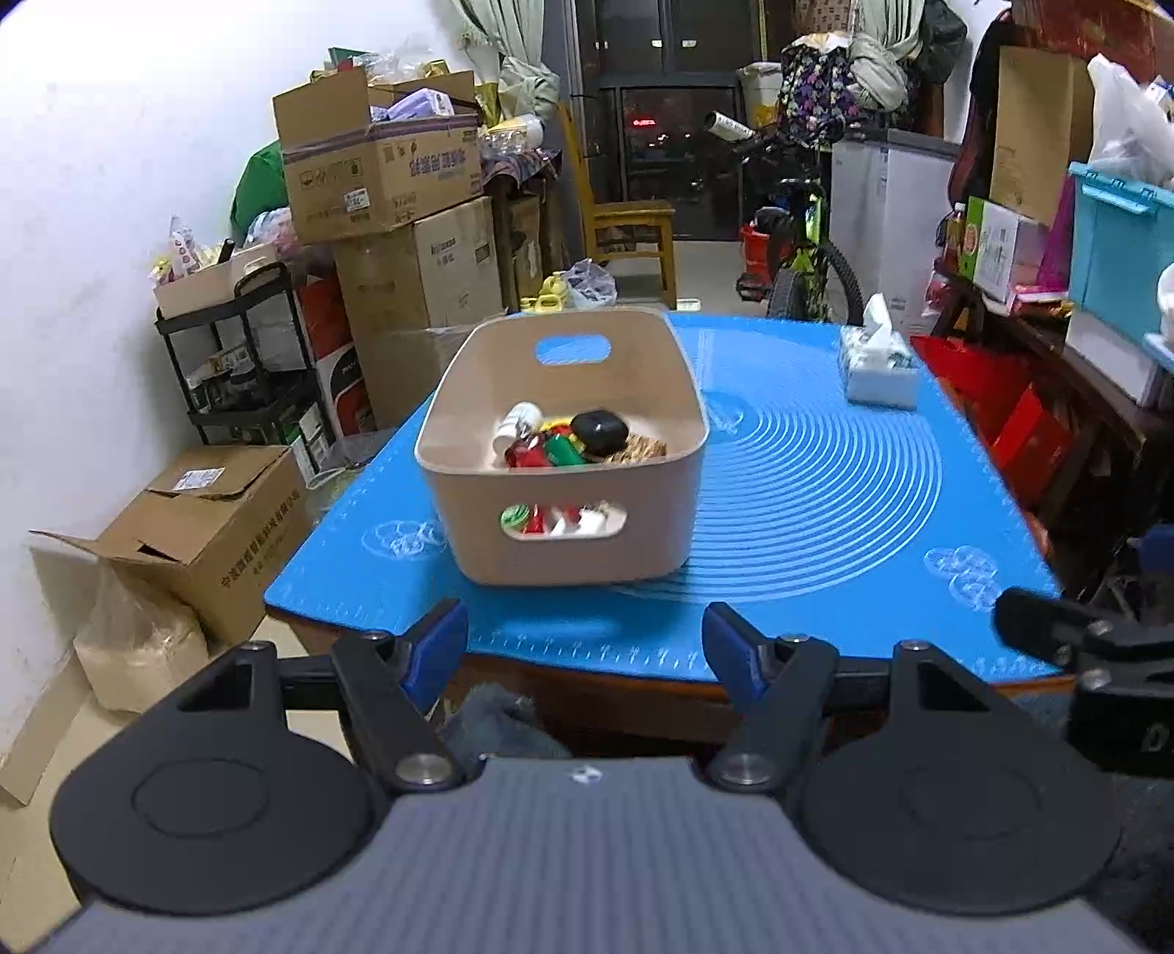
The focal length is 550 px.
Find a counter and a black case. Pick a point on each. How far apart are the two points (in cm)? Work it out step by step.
Counter: at (808, 507), depth: about 46.7 cm
Black case: at (600, 431), depth: about 47.7 cm
Difference across the image: about 19.9 cm
Depth difference = 47.7 - 46.7 = 1.0 cm
Straight-line distance = sqrt(difference across the image^2 + depth difference^2) = sqrt(19.9^2 + 1.0^2) = 19.9 cm
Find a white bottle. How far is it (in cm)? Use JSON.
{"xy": [514, 424], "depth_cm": 54.1}
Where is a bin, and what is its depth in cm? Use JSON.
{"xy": [566, 529], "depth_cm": 38.6}
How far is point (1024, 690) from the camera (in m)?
0.274
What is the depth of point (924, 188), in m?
1.256
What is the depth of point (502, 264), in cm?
152.6
